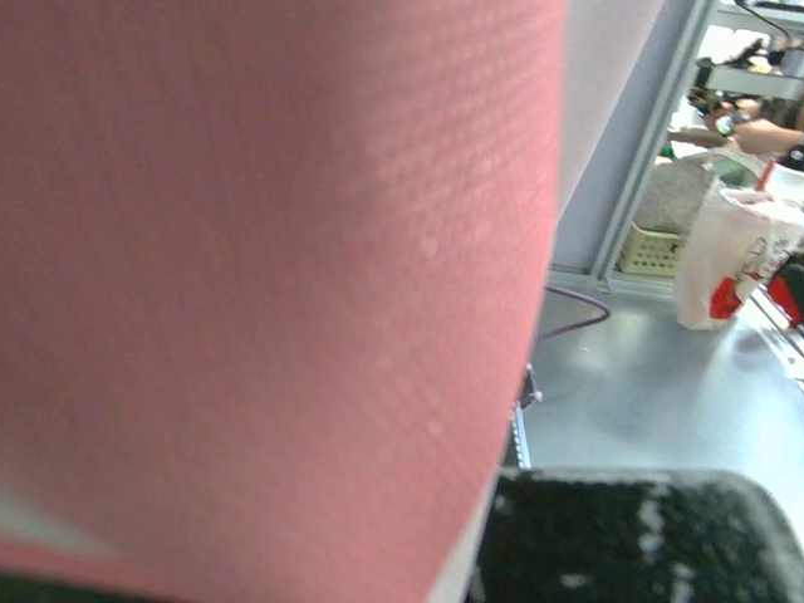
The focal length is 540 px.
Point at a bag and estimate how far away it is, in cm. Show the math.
Location: (748, 229)
Edges: (677, 313), (771, 197)
Apparent span = sqrt((771 - 677)^2 + (313 - 197)^2) = 149 px
Real span: about 18.8 cm
Distance = focal length * real span / apparent span = 540 * 18.8 / 149 = 68.1 cm
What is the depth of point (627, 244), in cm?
84.0
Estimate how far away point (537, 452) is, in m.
0.56
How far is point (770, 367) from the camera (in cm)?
72.2
